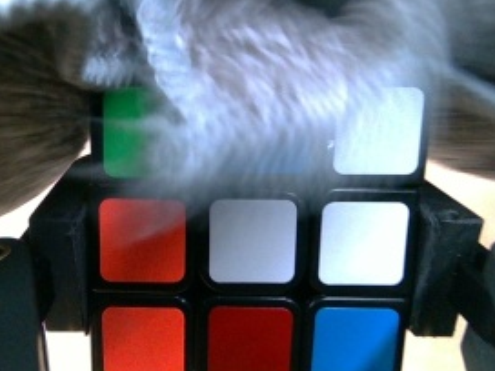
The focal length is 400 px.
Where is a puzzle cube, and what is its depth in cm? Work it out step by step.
Pixel: (253, 280)
Edges: (86, 237), (415, 237)
Size in pixels = 415 − 86 = 329 px
Actual size ≈ 6.3 cm
Distance from the camera = focal length × actual size / size in pixels = 400 × 6.3 / 329 = 7.7 cm
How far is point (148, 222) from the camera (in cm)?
7.6
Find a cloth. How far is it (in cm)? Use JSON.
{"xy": [217, 62], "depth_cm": 7.1}
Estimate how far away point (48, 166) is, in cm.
9.5
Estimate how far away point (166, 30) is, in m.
0.07
